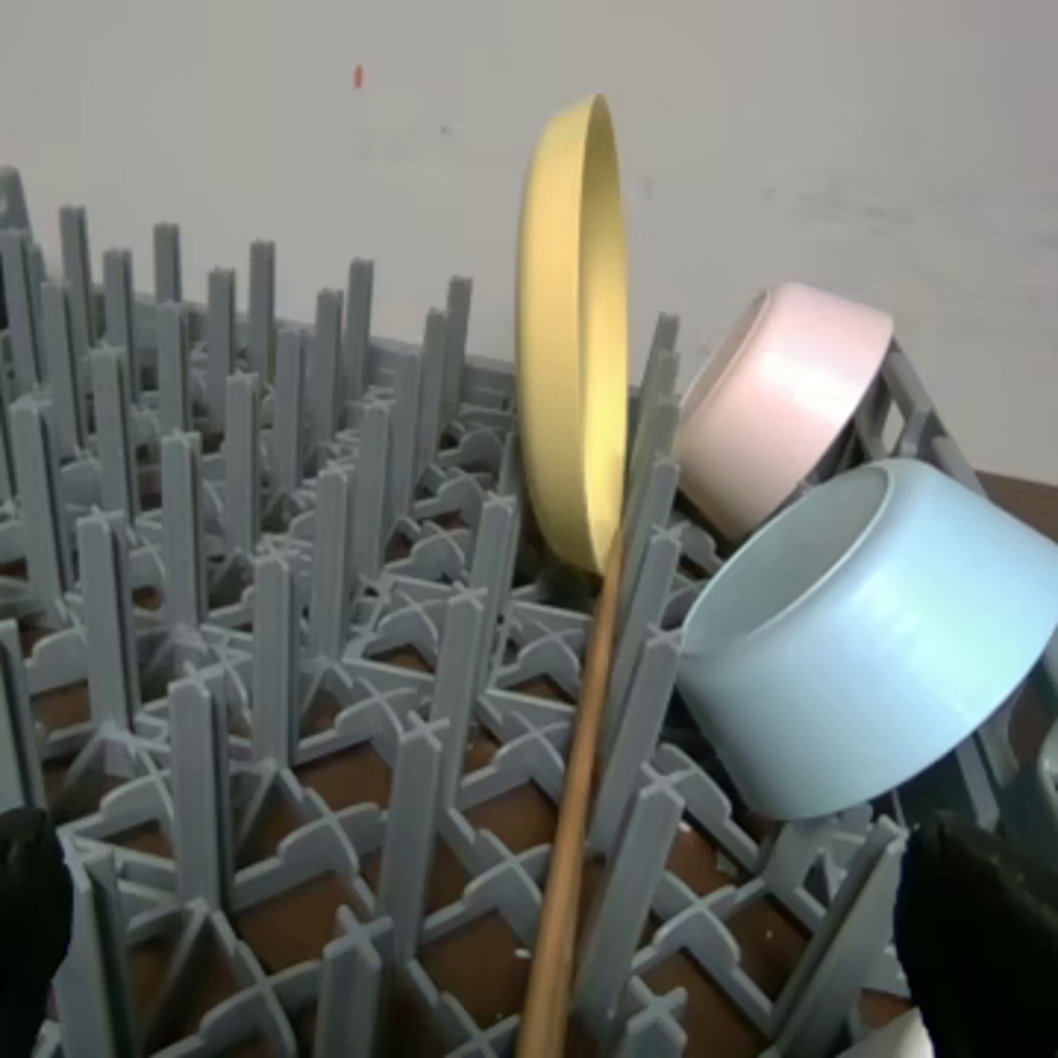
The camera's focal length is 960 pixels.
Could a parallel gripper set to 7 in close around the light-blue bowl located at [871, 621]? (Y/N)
Y
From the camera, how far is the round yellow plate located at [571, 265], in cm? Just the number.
29.4
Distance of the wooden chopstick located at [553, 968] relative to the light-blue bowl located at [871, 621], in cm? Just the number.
11.6
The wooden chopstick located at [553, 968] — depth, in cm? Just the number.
22.9
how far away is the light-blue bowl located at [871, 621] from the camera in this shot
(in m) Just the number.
0.241
